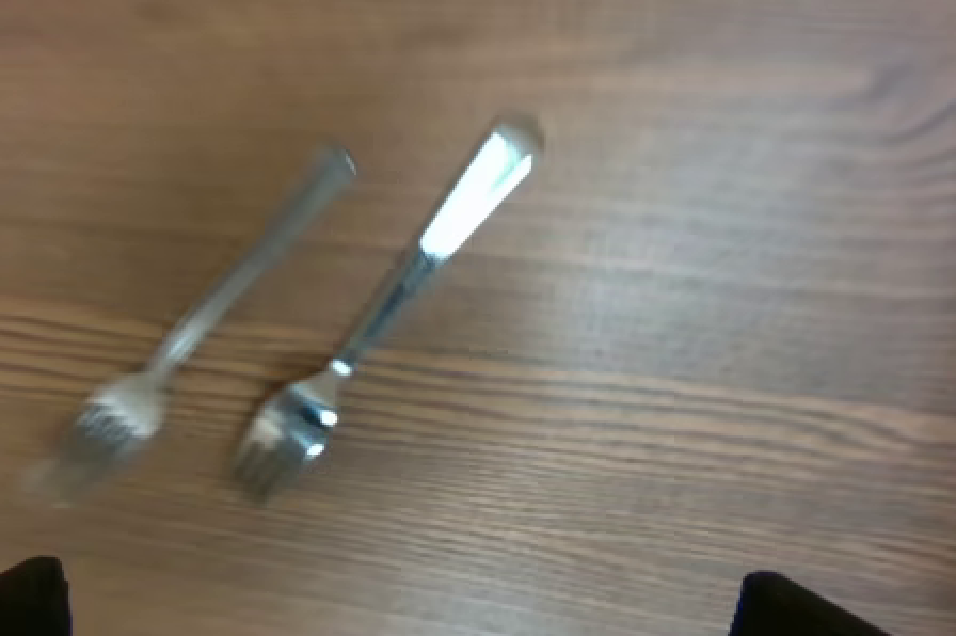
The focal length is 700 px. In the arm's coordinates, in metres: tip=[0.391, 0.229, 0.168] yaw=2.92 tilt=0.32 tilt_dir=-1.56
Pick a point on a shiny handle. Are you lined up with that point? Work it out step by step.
Shiny handle: pixel (400, 301)
Going straight down, the gripper lands at: (434, 368)
Offset right in the image ≈ -0.014 m
Offset up in the image ≈ 0.026 m
Image right, in the arm's axes = (cos(yaw), sin(yaw)) = (cos(2.92), sin(2.92)) = (-0.976, 0.220)
Image up, in the arm's axes = (-sin(yaw), cos(yaw)) = (-0.220, -0.976)
Move = offset right × image right + offset up × image up = -0.014 × (-0.976, 0.220) + 0.026 × (-0.220, -0.976) = (0.008, -0.028) m
New position = tip + move = (0.391, 0.229) + (0.008, -0.028) = (0.399, 0.201) m
Length of the move = √(0.008² + (-0.028)²) = 0.029 m
Lined up (within 0.02 m)? 0.029 ≥ 0.02, so no
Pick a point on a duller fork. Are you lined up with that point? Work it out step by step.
Duller fork: pixel (214, 301)
Going straight down, the gripper lands at: (434, 368)
Offset right in the image ≈ -0.088 m
Offset up in the image ≈ 0.024 m
Image right, in the arm's axes = (cos(yaw), sin(yaw)) = (cos(2.92), sin(2.92)) = (-0.976, 0.220)
Image up, in the arm's axes = (-sin(yaw), cos(yaw)) = (-0.220, -0.976)
Move = offset right × image right + offset up × image up = -0.088 × (-0.976, 0.220) + 0.024 × (-0.220, -0.976) = (0.081, -0.043) m
New position = tip + move = (0.391, 0.229) + (0.081, -0.043) = (0.472, 0.186) m
Length of the move = √(0.081² + (-0.043)²) = 0.092 m
Lined up (within 0.02 m)? 0.092 ≥ 0.02, so no
